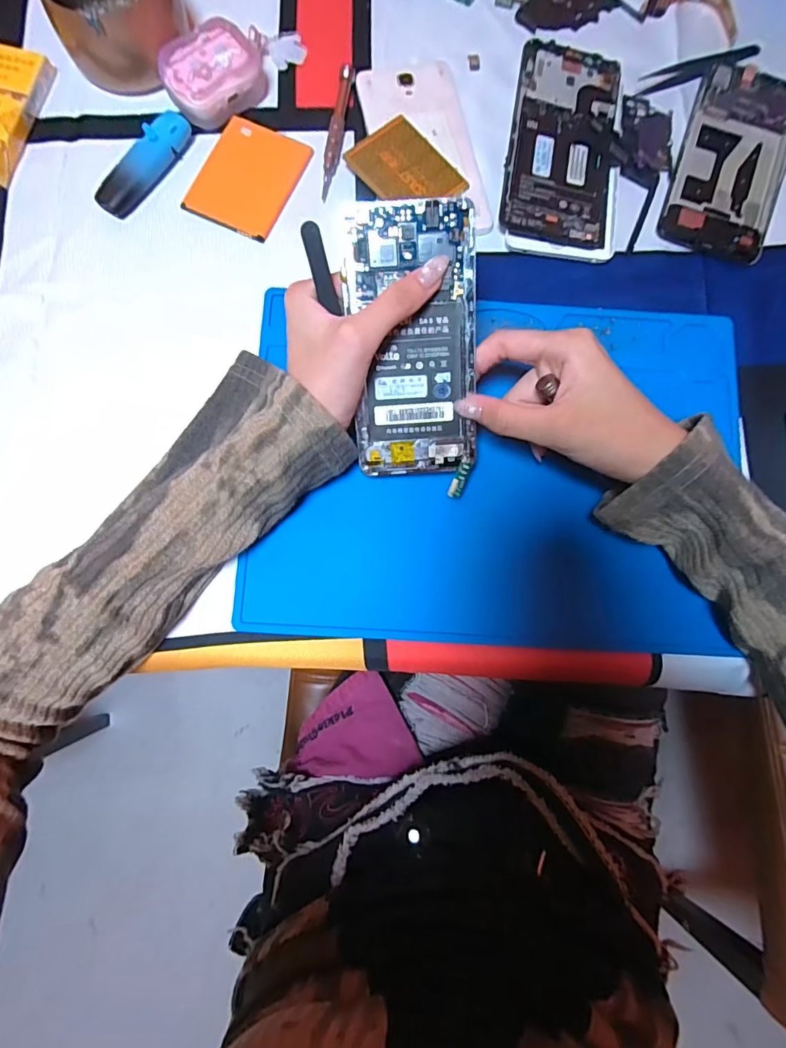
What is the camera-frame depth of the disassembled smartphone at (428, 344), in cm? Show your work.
Edge pixels: (406, 200), (414, 473)
Real size across the view ≈ 15.3 cm
Size in the image = √((414 - 406)² + (473 - 200)²) = 273 px
Focal length ≈ 490 px
Depth = focal length × real size / size in the image = 490 × 15.3 / 273 = 27.5 cm
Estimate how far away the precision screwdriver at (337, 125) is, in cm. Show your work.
Edge pixels: (349, 64), (323, 201)
Real size across the view ≈ 10.0 cm
Size in the image = √((349 - 323)² + (201 - 64)²) = 139 px
Depth = focal length × real size / size in the image = 490 × 10.0 / 139 = 35.3 cm
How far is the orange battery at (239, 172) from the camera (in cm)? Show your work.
Edge pixels: (274, 131), (221, 226)
Real size across the view ≈ 7.7 cm
Size in the image = √((274 - 221)² + (226 - 131)²) = 109 px
Depth = focal length × real size / size in the image = 490 × 7.7 / 109 = 34.6 cm
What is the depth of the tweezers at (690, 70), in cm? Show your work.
Edge pixels: (635, 92), (759, 46)
Real size across the view ≈ 10.1 cm
Size in the image = √((759 - 635)² + (92 - 46)²) = 132 px
Depth = focal length × real size / size in the image = 490 × 10.1 / 132 = 37.5 cm
